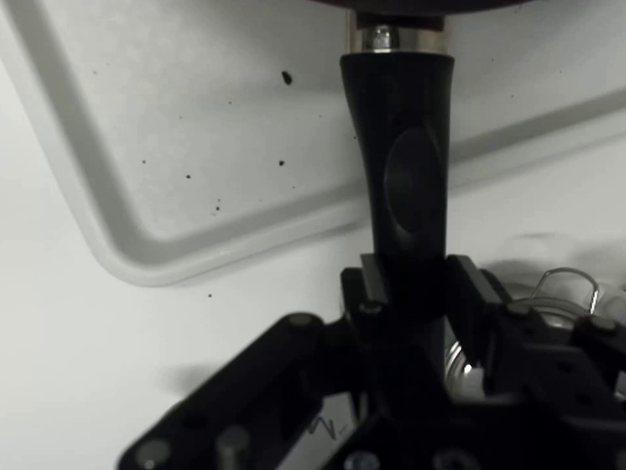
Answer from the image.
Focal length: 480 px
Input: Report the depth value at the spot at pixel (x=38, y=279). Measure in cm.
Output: 26.6 centimeters.
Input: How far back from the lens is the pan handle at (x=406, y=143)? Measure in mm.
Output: 155 millimeters.
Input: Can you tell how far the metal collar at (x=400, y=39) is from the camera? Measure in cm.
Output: 15.2 centimeters.
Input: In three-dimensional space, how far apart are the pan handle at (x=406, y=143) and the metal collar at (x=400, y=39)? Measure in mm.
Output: 33 millimeters.
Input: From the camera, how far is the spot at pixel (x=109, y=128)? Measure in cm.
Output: 24.1 centimeters.
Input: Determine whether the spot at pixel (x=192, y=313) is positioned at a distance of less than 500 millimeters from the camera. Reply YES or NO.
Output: YES.
